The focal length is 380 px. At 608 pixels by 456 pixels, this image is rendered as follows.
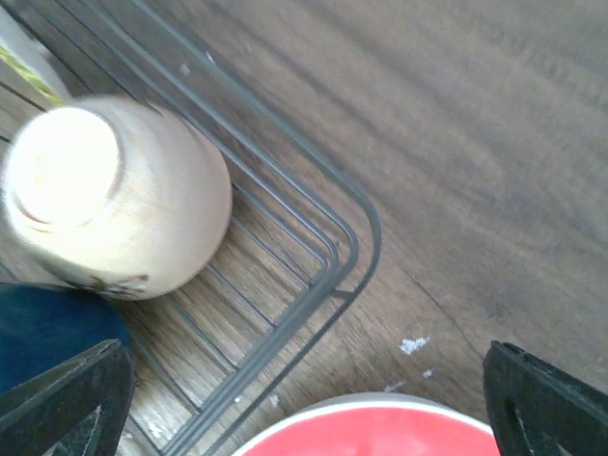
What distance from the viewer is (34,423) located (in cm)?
6.2

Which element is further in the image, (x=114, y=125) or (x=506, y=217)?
(x=506, y=217)

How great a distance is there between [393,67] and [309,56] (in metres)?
0.058

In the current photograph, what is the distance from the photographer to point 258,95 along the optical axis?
0.855 ft

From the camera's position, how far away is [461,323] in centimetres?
21.6

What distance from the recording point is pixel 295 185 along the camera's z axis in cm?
24.2

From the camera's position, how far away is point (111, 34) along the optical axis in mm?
286

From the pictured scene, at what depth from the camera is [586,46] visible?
24.0 cm

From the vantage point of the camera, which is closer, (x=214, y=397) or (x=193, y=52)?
(x=214, y=397)

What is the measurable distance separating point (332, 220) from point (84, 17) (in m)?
0.255

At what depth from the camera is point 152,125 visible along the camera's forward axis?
0.602 ft

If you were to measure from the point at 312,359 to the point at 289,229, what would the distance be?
3.10 inches

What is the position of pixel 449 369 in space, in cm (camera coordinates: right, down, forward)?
(8.2, 8.0, 21.2)

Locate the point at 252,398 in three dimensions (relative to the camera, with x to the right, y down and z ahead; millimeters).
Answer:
(-31, 101, 221)

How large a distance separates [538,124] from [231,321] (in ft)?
0.744

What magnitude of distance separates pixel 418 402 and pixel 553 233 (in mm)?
128

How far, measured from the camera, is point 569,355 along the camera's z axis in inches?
8.11

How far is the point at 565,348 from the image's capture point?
0.207 metres

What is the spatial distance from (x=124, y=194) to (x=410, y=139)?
17.1 centimetres

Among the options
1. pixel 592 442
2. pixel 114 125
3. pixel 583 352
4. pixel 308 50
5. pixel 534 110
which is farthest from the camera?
pixel 308 50

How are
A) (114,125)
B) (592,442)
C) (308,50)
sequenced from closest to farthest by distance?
(592,442)
(114,125)
(308,50)

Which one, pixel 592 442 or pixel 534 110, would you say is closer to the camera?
pixel 592 442

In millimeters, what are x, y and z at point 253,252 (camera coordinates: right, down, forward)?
(-32, 15, 239)
